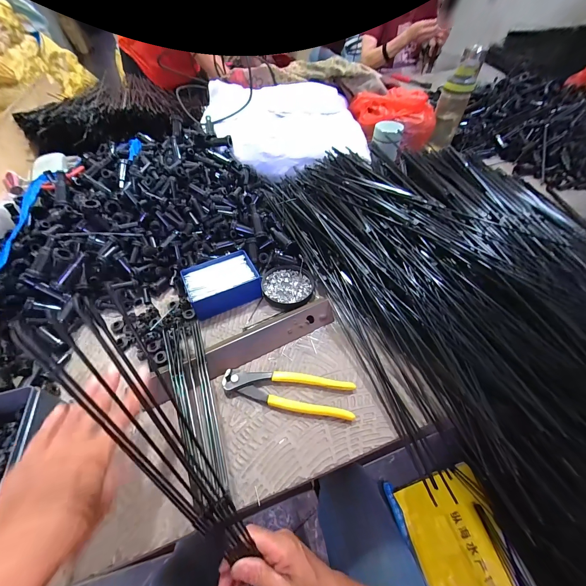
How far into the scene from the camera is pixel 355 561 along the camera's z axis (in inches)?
15.35

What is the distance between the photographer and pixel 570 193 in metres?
0.646

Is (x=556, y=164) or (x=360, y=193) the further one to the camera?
(x=556, y=164)

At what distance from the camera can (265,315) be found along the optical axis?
43.8 centimetres

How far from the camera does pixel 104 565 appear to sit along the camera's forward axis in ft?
0.844

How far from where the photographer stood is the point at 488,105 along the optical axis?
858 millimetres

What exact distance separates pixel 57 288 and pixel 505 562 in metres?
1.334

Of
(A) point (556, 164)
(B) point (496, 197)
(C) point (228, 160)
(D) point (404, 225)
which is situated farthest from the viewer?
(A) point (556, 164)

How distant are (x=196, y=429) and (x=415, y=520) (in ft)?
3.090

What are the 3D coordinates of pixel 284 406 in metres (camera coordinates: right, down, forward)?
(-0.011, 0.140, 0.341)

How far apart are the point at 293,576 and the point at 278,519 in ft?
2.448

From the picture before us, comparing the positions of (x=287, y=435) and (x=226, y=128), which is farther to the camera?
(x=226, y=128)

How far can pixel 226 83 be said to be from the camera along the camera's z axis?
0.703 meters

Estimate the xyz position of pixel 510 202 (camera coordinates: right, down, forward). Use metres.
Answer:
(0.362, -0.149, 0.460)

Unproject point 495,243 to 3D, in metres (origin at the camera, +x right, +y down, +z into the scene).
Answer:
(0.288, -0.071, 0.394)

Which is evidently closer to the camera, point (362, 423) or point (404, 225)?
point (362, 423)

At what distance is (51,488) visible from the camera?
0.197 metres

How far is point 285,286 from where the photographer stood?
1.535 ft

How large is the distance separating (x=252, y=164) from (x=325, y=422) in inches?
21.29

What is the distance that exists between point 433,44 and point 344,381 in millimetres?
1767

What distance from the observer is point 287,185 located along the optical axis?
1.867 feet

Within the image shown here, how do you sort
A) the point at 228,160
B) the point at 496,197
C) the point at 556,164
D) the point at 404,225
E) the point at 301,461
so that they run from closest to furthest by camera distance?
the point at 301,461 → the point at 404,225 → the point at 496,197 → the point at 228,160 → the point at 556,164

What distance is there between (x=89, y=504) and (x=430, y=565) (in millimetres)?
1057
